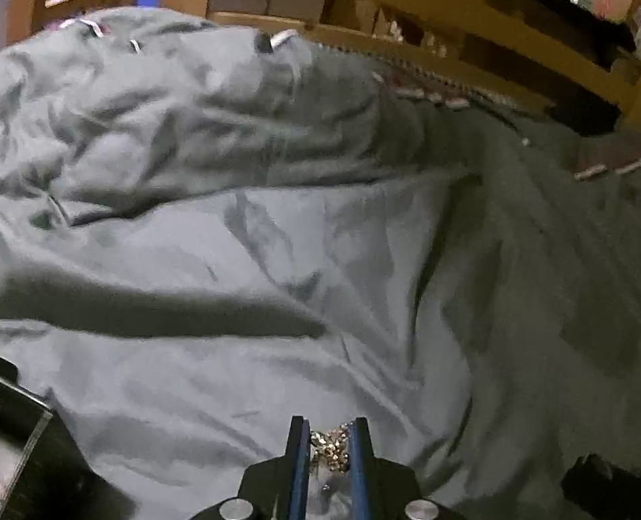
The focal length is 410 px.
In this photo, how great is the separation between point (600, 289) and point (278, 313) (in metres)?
0.292

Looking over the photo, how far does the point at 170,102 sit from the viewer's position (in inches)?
9.74

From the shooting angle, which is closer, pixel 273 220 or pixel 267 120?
pixel 273 220

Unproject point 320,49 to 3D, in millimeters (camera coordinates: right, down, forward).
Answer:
(-1, -176, 312)

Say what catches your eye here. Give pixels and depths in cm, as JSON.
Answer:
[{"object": "grey duvet", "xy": [268, 264], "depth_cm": 22.1}]

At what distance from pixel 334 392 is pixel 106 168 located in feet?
0.665

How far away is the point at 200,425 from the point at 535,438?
0.183 metres

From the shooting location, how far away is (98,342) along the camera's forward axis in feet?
0.616

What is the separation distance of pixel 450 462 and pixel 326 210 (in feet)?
0.545

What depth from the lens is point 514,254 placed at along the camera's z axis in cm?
30.9

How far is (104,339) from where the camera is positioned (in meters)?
0.190

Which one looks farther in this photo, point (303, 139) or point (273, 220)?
point (303, 139)

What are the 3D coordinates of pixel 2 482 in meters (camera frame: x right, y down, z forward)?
(-0.146, 0.091, 0.125)

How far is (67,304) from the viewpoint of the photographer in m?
0.186

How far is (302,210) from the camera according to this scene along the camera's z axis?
25.8 cm

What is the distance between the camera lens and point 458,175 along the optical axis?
1.142 feet

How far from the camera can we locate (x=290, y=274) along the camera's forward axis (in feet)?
0.727

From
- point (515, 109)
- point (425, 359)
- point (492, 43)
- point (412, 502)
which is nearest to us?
point (412, 502)
